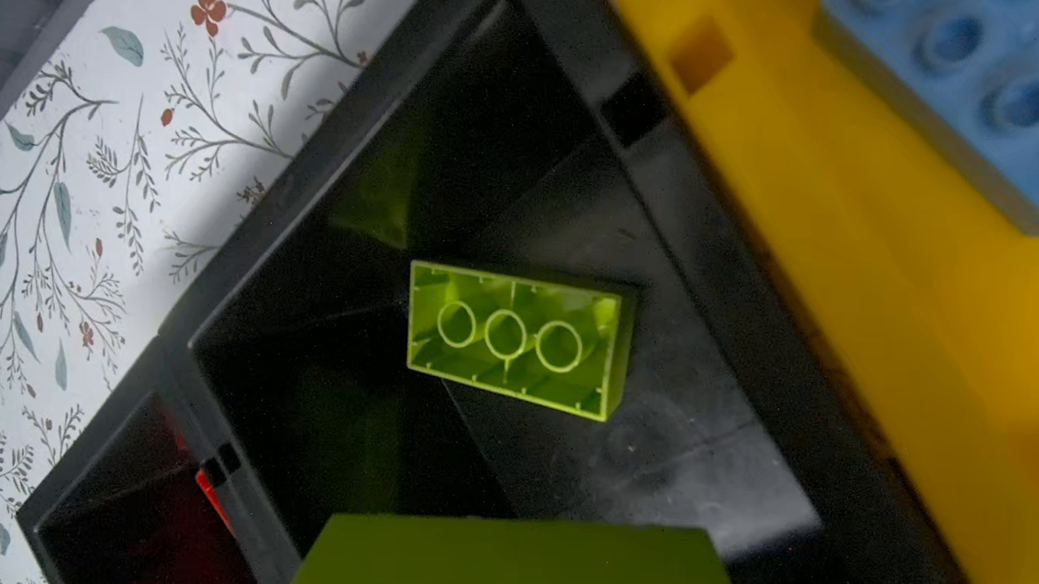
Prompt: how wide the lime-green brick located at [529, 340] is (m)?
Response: Best guess: 0.03 metres.

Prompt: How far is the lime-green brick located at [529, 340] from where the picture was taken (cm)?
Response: Maybe 14 centimetres.

